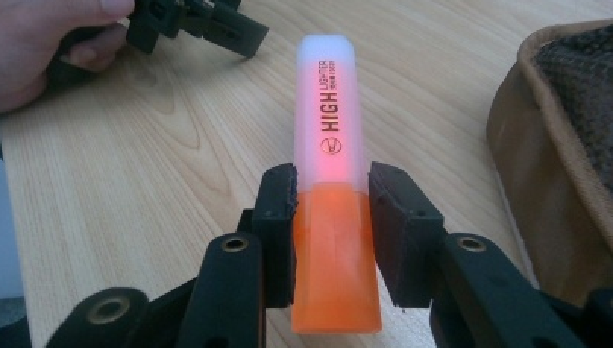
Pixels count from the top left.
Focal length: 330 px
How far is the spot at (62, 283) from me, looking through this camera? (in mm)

From where the picture was taken, the spot at (62, 283) is about 147 mm away.

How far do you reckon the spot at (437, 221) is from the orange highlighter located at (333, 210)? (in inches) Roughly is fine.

Straight-line distance, the spot at (437, 221) to the orange highlighter located at (333, 210): 1 in.

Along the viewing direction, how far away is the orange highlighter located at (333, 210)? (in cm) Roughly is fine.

In this image, the depth of the orange highlighter located at (333, 210) is roughly 9 cm.

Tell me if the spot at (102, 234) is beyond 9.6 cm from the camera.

Yep

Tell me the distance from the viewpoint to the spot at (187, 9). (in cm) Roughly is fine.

From the viewpoint of this photo, the spot at (187, 9) is 19 cm away.

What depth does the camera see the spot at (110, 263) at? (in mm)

The spot at (110, 263) lies at roughly 151 mm from the camera.

